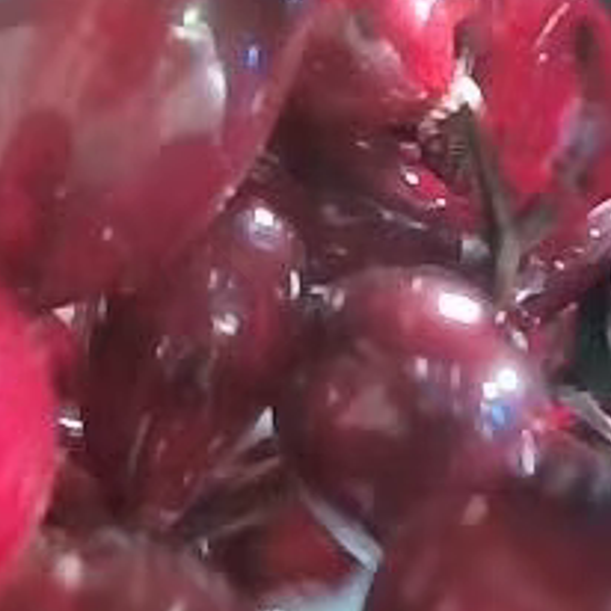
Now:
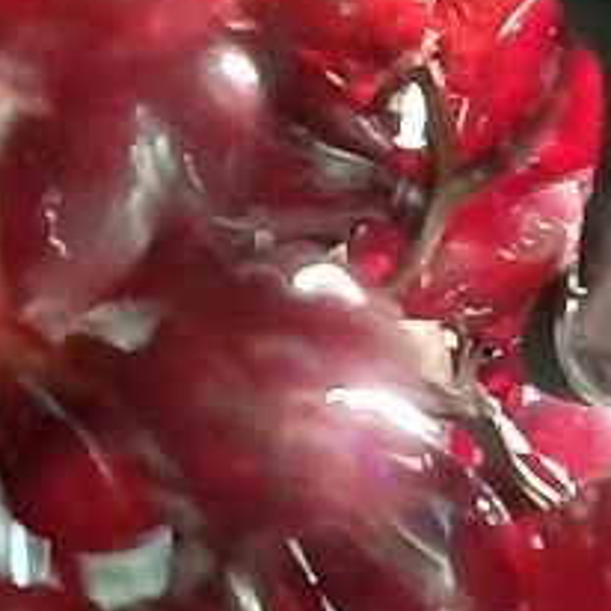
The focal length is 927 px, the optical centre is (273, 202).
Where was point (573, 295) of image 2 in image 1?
on the gripper
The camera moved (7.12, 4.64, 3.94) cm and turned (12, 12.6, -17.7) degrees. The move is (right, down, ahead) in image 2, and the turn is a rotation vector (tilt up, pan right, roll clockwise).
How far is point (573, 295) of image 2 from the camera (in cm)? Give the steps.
In image 1: it moves with the camera, so can't triangulate
Estimated depth ~ 9.8 cm
